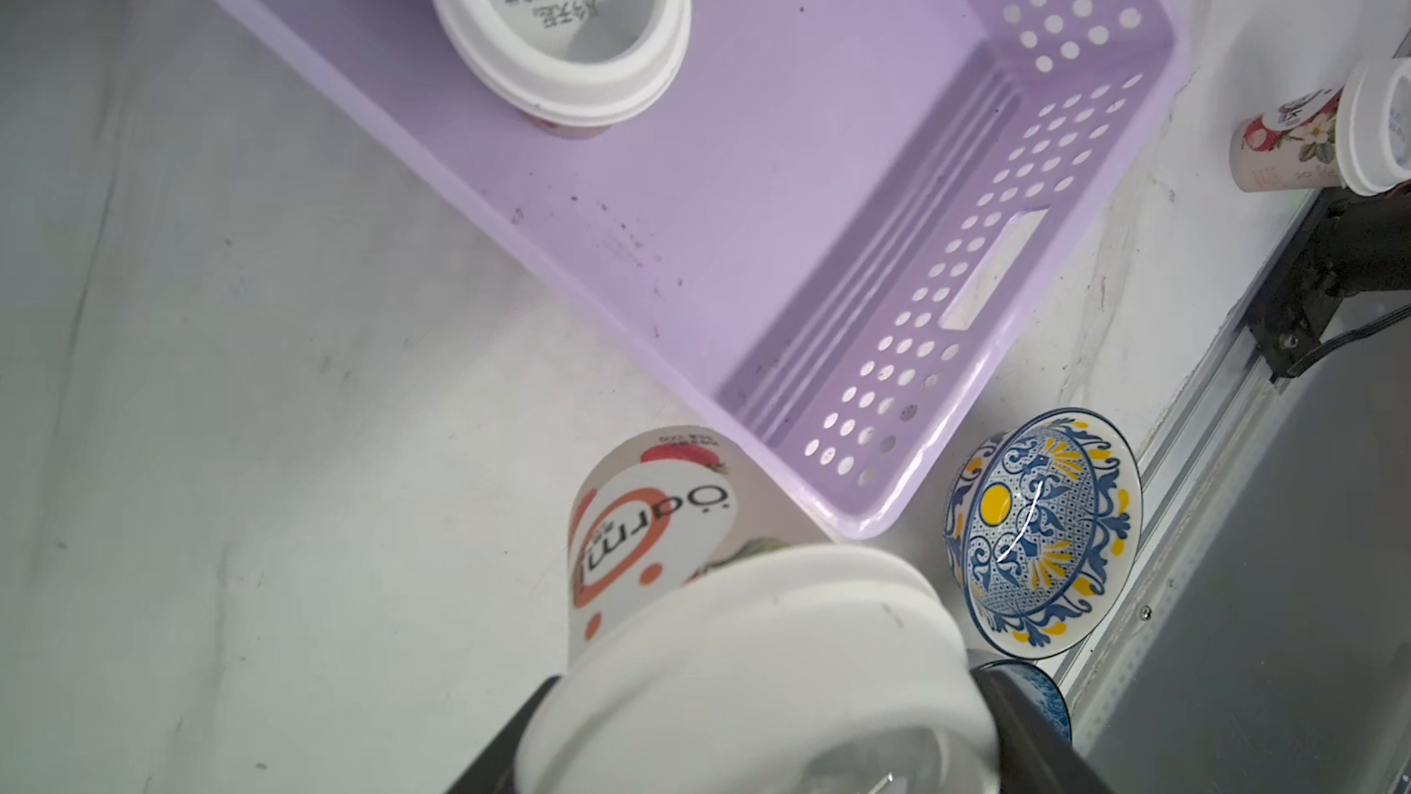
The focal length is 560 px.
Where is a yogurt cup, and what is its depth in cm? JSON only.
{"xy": [1357, 135], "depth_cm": 31.9}
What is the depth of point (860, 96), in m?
0.275
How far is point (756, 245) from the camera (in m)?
0.262
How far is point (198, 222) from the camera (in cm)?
18.8
